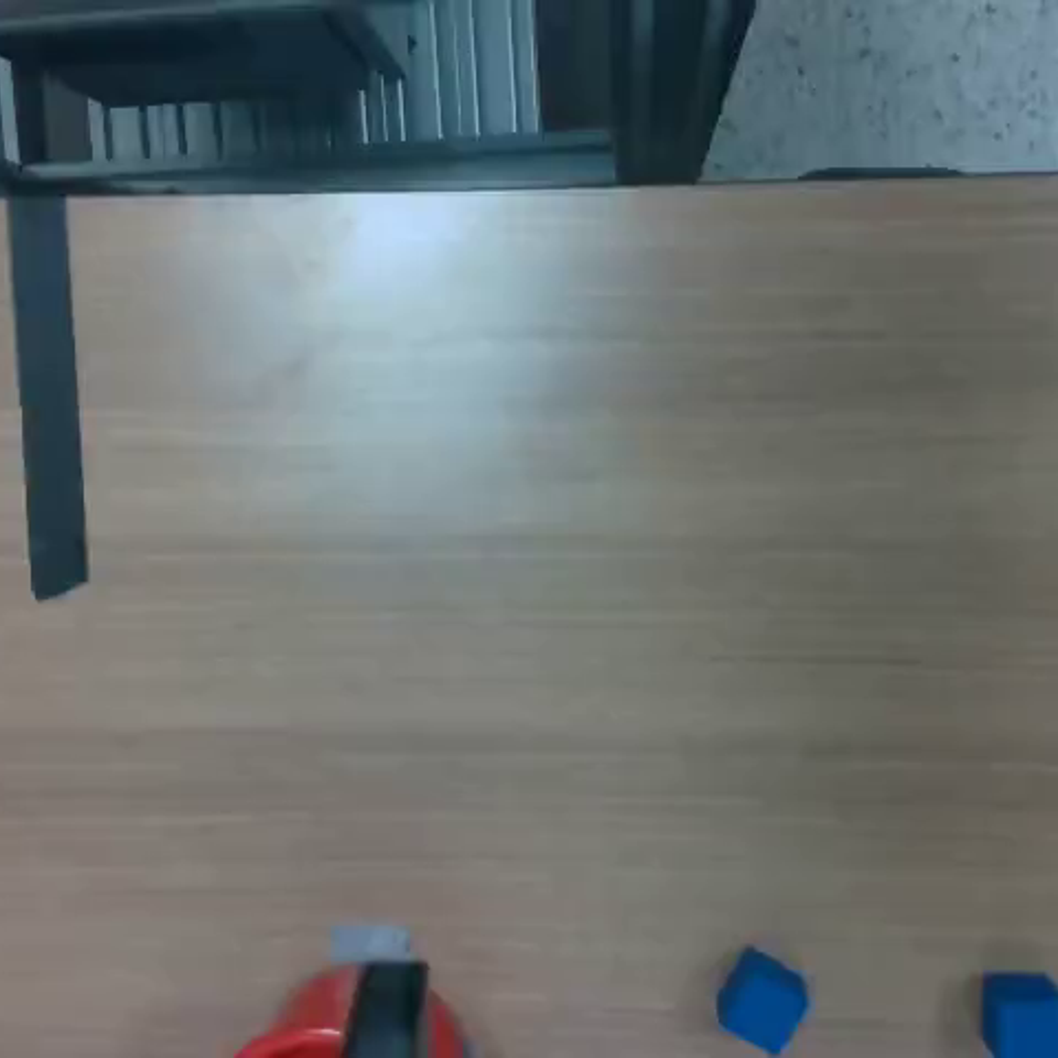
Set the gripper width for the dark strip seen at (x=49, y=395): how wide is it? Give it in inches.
About 0.9 inches across.
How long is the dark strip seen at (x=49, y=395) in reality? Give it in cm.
Maybe 15.7 centimeters.
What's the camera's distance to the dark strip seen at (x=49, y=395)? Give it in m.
0.534 meters or so.
